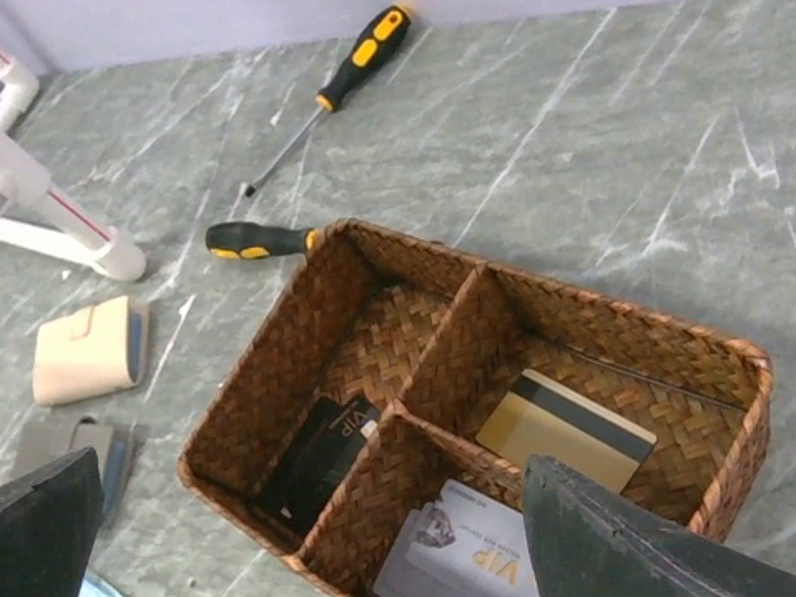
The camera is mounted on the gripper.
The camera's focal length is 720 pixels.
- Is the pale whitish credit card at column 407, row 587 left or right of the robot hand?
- Right.
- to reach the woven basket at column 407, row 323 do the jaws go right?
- Yes.
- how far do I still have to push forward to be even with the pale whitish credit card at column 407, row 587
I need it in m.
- 0.090 m.
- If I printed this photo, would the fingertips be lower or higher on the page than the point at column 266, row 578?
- Higher.
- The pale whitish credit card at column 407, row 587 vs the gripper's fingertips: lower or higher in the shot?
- Lower.
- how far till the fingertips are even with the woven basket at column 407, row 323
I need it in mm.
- 259 mm.
